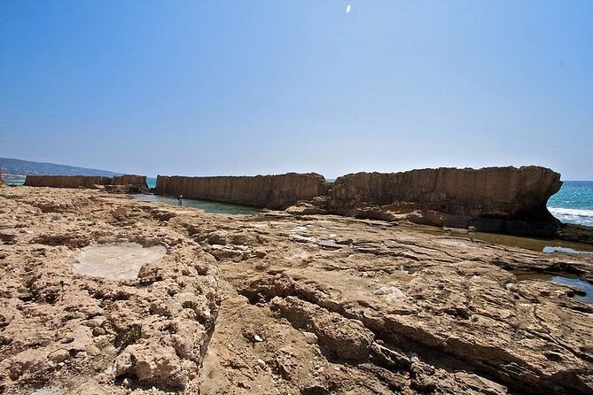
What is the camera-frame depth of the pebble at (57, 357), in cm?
248.0
